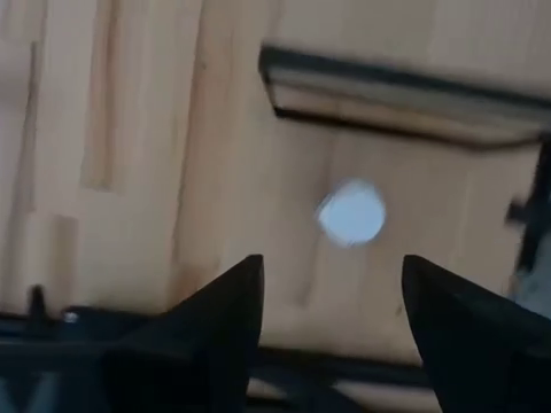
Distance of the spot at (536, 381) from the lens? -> about 5.2 cm
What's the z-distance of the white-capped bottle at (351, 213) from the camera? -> about 27.1 cm
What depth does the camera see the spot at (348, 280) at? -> about 36.3 cm
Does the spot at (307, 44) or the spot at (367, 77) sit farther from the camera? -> the spot at (307, 44)
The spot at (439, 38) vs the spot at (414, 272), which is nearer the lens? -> the spot at (414, 272)
